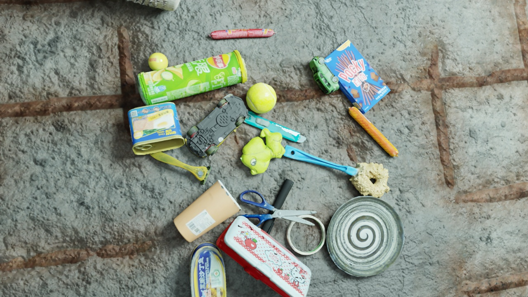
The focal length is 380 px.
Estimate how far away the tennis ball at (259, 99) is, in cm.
81.5
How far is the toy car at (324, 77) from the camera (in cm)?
85.6
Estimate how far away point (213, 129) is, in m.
0.784
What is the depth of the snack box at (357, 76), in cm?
87.8
